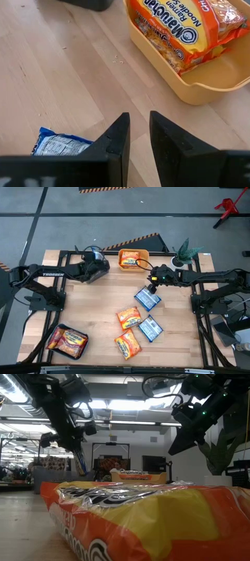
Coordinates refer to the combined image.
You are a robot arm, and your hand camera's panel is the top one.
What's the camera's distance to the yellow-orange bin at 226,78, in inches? About 10.9 in from the camera.
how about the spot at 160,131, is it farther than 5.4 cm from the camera Yes
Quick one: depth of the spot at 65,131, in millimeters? I'd say 233 mm.
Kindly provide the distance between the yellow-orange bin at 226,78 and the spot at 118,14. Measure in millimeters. About 231 mm, straight-line.
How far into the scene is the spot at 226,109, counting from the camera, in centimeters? 25.4 cm or so.
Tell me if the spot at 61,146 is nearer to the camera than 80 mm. No
